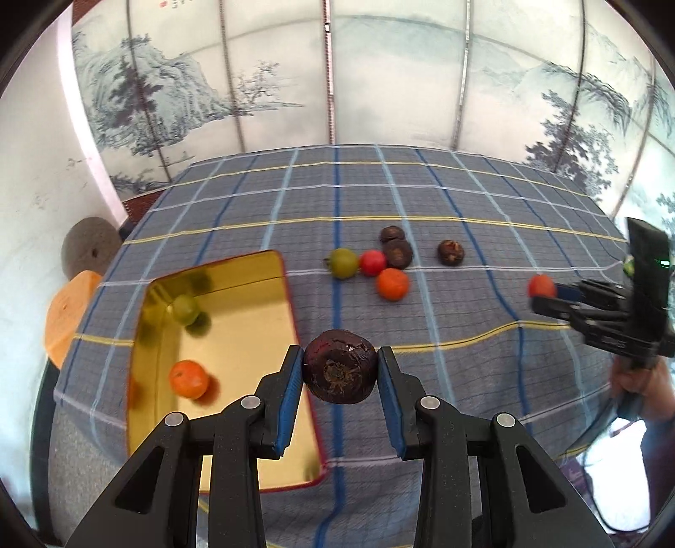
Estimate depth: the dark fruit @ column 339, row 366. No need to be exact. Relative to the camera, the dark fruit @ column 339, row 366 sits at a depth of 0.11 m.
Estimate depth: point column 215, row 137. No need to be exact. Relative to the camera, point column 215, row 137 sits at a depth of 1.02 m.
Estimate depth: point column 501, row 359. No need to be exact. Relative to the camera, point column 501, row 359 sits at a depth of 0.23 m.
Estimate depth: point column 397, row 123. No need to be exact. Relative to the camera, point column 397, row 123 sits at a depth of 0.83 m.
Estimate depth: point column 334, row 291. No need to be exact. Relative to the camera, point column 334, row 291 sits at a depth of 0.31 m.
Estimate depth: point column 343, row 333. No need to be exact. Relative to the camera, point column 343, row 333 sits at a depth of 0.12 m.
